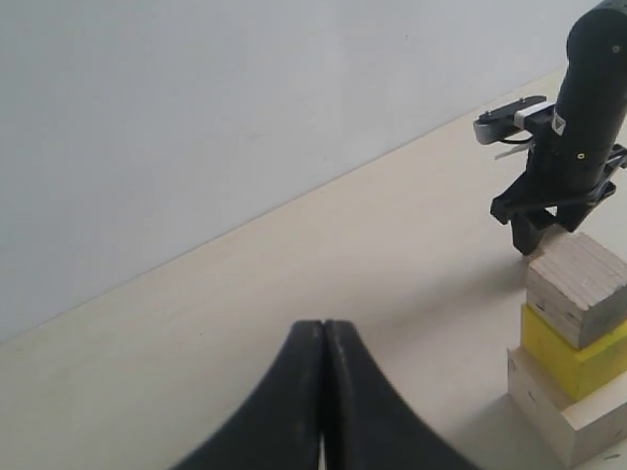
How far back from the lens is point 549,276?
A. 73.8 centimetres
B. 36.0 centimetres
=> B. 36.0 centimetres
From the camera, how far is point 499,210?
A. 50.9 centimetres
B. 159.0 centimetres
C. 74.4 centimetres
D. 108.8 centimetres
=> A. 50.9 centimetres
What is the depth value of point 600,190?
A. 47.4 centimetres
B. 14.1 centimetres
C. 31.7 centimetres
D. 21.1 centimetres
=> A. 47.4 centimetres
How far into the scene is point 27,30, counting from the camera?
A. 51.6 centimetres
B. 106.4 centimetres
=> A. 51.6 centimetres
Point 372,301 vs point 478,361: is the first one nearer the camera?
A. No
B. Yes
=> A. No
